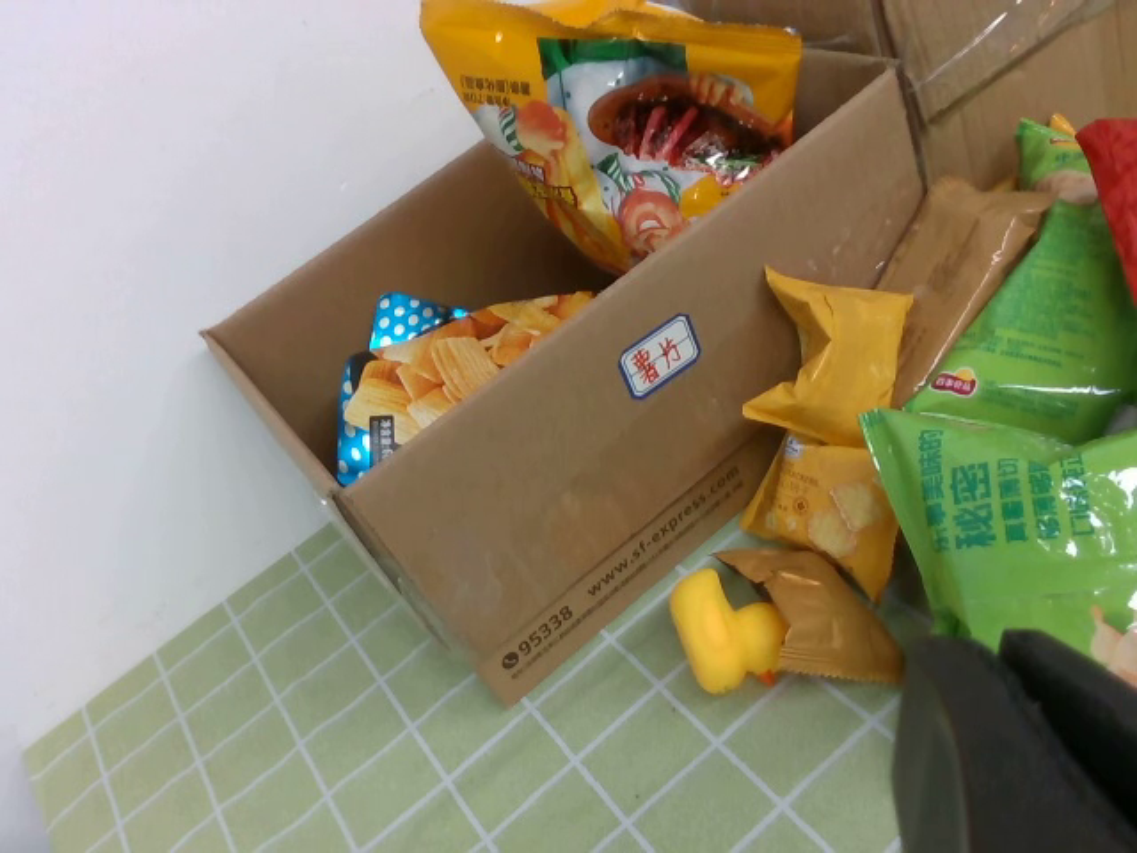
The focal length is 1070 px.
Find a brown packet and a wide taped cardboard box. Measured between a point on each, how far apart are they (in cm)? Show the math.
Brown packet: at (969, 235), depth ≈ 47.5 cm
Wide taped cardboard box: at (555, 496), depth ≈ 44.6 cm
Difference in the image plane ≈ 21.4 cm
Depth difference = 47.5 − 44.6 = 2.9 cm
Distance = √(difference in the image plane² + depth difference²) = √(21.4² + 2.9²) = 21.6 cm
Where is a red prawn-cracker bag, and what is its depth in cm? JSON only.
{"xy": [1107, 143], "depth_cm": 44.7}
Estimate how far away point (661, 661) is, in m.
0.474
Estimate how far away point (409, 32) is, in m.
0.569
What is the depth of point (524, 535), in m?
0.445
